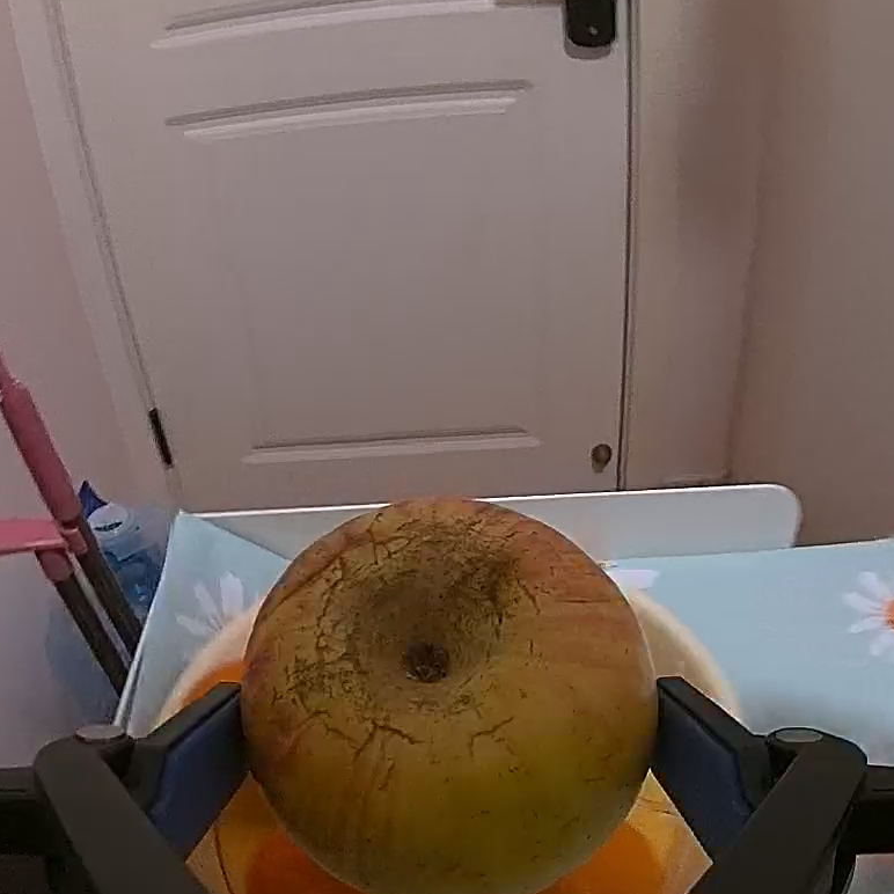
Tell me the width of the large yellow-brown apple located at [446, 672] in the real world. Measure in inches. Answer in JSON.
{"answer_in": 2.5}
